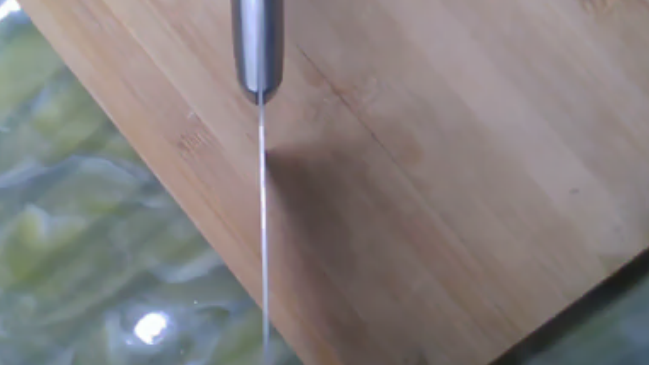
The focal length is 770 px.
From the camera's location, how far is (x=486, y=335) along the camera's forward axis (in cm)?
35.2

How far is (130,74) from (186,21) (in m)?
0.040

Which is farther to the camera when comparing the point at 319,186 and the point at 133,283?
the point at 133,283

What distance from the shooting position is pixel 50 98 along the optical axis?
1.386 feet

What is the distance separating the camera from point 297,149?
1.213 ft

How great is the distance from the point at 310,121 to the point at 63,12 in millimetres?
145

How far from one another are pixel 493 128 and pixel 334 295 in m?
0.106

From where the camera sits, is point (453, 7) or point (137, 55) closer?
point (453, 7)

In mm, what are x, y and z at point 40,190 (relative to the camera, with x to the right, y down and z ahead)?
(-160, 4, 426)

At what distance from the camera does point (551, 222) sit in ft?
1.125

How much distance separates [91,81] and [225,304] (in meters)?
0.136

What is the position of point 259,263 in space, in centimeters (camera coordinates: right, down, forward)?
(-3.2, 4.0, 37.7)

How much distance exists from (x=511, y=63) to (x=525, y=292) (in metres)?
0.101

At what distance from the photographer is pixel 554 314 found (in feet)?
1.129

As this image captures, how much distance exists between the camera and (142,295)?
41.3cm

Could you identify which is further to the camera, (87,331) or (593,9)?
(87,331)

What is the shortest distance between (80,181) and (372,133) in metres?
0.169

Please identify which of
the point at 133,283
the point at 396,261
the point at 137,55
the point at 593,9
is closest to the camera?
the point at 593,9

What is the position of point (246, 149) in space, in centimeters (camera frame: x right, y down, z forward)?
(-3.8, -1.6, 37.6)

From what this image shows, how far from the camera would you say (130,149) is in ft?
1.349

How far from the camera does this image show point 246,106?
37.5cm

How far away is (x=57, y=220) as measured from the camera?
0.425 m

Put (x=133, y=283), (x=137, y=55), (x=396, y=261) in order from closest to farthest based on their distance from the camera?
(x=396, y=261) < (x=137, y=55) < (x=133, y=283)
